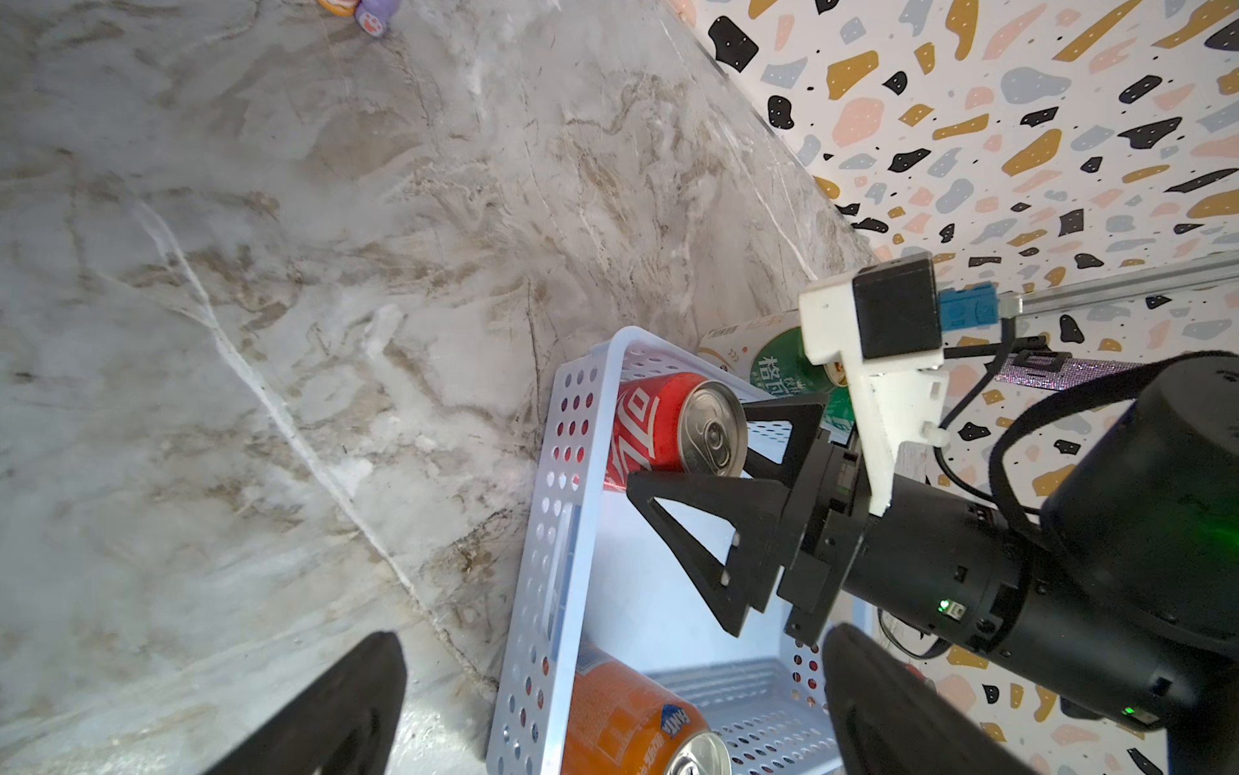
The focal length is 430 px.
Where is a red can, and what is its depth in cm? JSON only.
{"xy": [670, 428], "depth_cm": 20.9}
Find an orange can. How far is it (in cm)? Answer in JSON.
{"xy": [629, 725], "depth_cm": 21.1}
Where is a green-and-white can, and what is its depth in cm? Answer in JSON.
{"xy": [778, 362], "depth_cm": 31.9}
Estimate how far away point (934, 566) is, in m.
0.166
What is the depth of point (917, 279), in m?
0.142
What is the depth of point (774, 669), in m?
0.433
